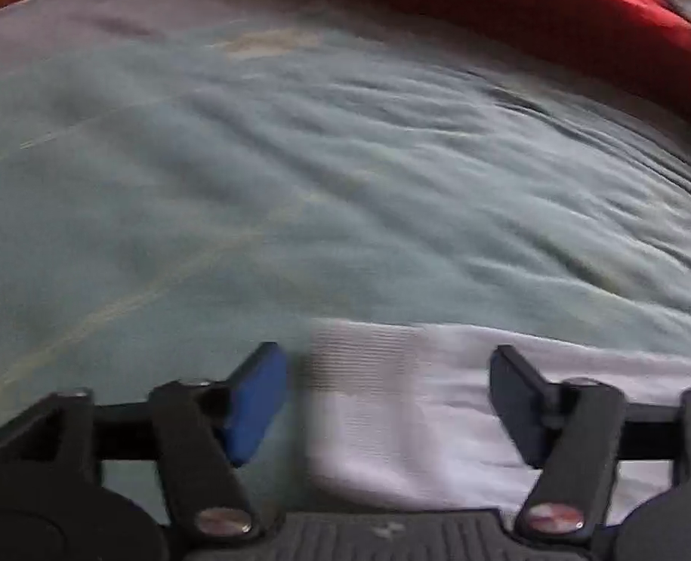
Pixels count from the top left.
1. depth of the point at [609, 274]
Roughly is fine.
31 centimetres
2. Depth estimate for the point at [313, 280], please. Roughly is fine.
27 centimetres
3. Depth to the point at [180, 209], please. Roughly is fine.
29 centimetres
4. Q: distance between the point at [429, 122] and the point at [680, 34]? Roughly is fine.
43 centimetres
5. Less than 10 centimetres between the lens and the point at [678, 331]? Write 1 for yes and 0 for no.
0
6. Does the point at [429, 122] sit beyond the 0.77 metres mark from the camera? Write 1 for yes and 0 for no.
0
